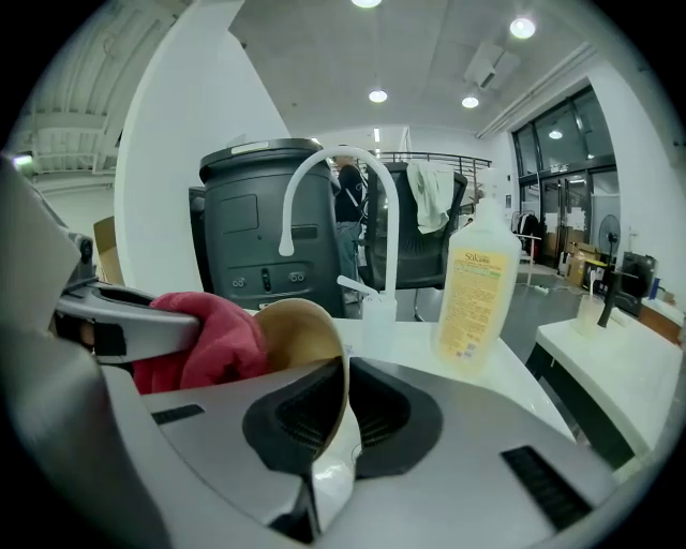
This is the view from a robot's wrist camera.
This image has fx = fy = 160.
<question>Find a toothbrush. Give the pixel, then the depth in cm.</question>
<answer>Not in view.</answer>
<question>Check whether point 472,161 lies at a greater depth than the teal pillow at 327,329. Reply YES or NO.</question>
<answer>No teal pillow visible.</answer>
